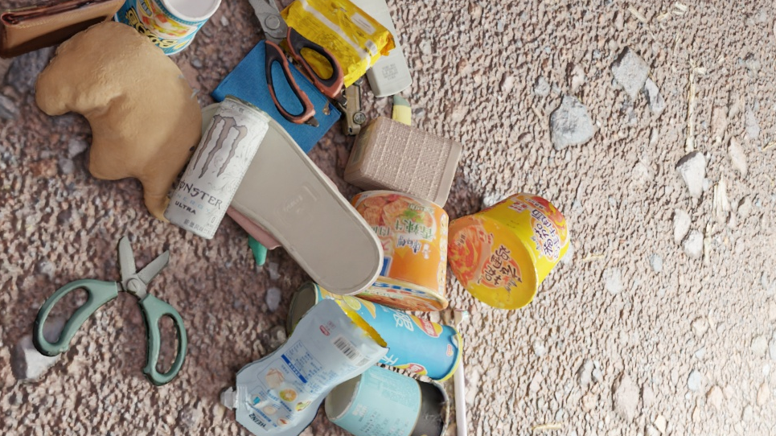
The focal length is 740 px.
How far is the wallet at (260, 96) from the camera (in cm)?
87.4
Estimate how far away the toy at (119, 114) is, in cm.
77.8
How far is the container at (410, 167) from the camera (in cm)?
91.4
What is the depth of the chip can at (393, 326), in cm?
89.6
